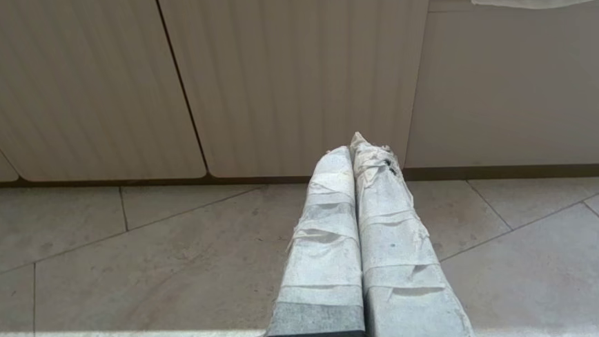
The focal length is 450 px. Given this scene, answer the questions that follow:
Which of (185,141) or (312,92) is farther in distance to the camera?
(185,141)

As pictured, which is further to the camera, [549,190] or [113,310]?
[549,190]

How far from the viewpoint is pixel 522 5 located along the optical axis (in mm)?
661

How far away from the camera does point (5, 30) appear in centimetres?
72.8

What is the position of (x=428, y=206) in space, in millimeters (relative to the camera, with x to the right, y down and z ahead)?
(272, 80, 915)

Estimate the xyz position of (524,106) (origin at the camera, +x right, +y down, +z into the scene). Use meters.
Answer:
(0.419, -0.114, 0.805)

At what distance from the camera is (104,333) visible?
773 millimetres

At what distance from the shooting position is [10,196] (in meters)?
1.025

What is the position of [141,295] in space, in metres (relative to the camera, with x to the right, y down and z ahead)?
(-0.290, 0.236, 0.820)

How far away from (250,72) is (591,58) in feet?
1.896

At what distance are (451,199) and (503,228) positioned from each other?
0.118 m

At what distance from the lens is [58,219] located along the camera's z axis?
0.968 metres

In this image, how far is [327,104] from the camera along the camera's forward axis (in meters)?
0.807

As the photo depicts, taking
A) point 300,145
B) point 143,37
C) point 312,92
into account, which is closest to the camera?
point 143,37

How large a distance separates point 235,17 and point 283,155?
30.0cm

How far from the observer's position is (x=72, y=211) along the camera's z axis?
0.981 metres

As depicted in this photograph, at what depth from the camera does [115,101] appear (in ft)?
2.696

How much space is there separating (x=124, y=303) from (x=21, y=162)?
392mm

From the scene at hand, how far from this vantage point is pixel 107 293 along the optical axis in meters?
0.829

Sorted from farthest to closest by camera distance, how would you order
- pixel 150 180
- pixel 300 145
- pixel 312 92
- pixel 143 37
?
pixel 150 180 > pixel 300 145 > pixel 312 92 > pixel 143 37

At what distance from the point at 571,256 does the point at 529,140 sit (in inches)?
9.29

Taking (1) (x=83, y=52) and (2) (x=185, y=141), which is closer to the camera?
(1) (x=83, y=52)

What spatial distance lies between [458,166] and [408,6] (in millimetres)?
390
